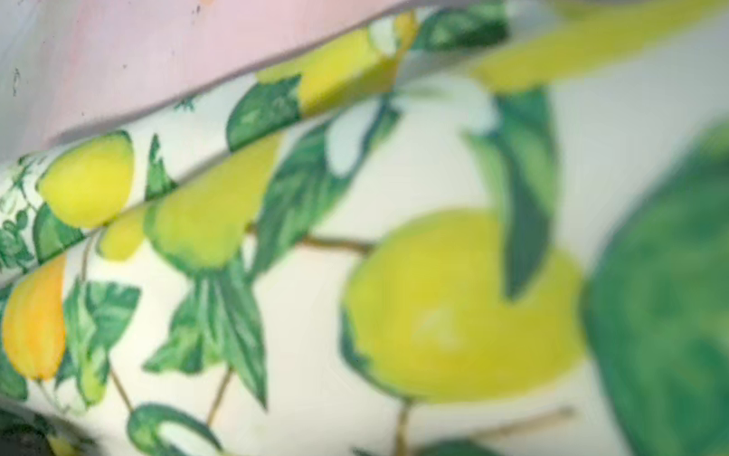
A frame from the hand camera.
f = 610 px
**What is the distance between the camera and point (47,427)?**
I'd say 11.2 centimeters.

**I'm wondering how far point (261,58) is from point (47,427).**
roughly 8.4 centimeters

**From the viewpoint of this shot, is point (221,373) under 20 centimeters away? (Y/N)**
Y

